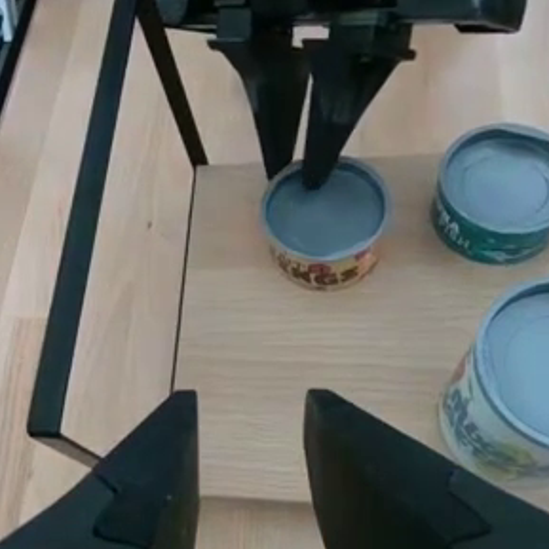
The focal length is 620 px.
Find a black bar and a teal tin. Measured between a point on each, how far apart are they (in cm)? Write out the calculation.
Black bar: pixel (56, 363), depth ≈ 19.0 cm
Teal tin: pixel (508, 196), depth ≈ 30.5 cm
Gap across the image ≈ 21.1 cm
Depth gap = 30.5 − 19.0 = 11.5 cm
Distance = √(gap across the image² + depth gap²) = √(21.1² + 11.5²) = 24.0 cm
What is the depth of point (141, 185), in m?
0.446
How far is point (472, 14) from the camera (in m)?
0.233
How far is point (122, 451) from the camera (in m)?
0.079
